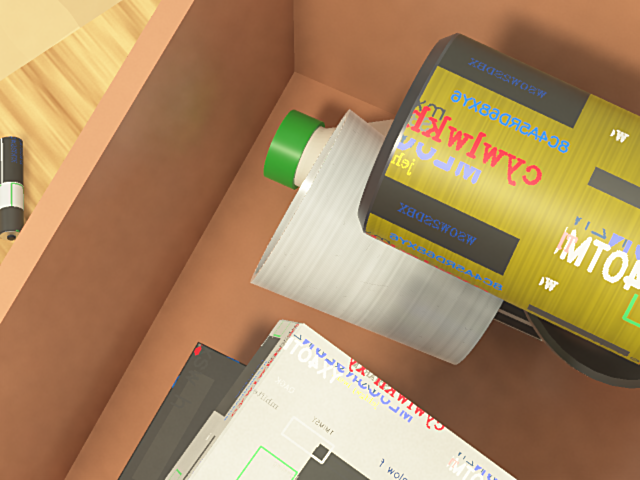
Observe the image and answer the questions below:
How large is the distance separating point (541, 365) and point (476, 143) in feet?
0.621

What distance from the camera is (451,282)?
0.675 m

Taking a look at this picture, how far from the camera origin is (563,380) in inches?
30.02

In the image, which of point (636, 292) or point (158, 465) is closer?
point (636, 292)

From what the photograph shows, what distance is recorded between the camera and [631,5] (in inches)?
25.95

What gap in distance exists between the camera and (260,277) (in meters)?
0.684

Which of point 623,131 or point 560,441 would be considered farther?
point 560,441

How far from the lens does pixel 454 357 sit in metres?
0.693

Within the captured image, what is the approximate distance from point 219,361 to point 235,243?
9.5cm

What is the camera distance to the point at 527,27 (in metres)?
0.703

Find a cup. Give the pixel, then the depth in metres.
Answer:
(363, 265), 0.671 metres

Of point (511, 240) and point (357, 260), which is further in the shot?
point (357, 260)

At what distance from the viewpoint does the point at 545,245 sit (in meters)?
0.599

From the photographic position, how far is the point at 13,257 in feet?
1.973

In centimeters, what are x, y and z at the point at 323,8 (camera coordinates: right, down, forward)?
(0.1, -9.3, 76.1)

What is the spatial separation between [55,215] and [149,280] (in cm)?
13.5

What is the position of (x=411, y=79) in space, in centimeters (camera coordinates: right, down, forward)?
(3.7, -6.6, 77.8)

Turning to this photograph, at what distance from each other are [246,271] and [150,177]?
11.1 cm
